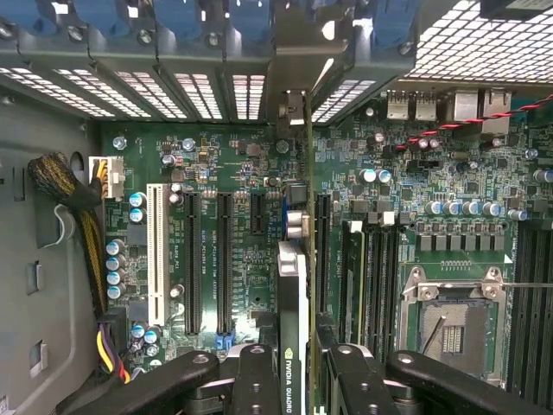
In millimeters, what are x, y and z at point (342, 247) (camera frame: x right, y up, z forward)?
(44, -24, 224)

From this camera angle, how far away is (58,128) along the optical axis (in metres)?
0.172

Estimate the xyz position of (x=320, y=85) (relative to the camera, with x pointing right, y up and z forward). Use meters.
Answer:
(0.017, 0.049, 0.132)

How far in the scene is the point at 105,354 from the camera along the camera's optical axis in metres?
0.184

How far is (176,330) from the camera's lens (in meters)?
0.220

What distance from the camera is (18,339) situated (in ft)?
0.476

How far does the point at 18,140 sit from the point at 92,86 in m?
0.042

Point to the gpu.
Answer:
(293,303)

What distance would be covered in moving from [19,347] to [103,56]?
0.422 feet

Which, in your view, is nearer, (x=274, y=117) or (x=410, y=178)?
(x=274, y=117)

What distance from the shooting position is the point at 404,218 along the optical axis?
0.211 m

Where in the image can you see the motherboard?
[225, 173]

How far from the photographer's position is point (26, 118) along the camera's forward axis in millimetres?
147

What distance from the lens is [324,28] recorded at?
0.344ft

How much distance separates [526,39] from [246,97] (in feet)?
0.379

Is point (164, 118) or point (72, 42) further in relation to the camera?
point (164, 118)

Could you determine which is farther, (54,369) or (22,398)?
(54,369)

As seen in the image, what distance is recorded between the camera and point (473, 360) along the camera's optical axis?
23.7 cm

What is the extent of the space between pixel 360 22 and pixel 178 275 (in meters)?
0.174
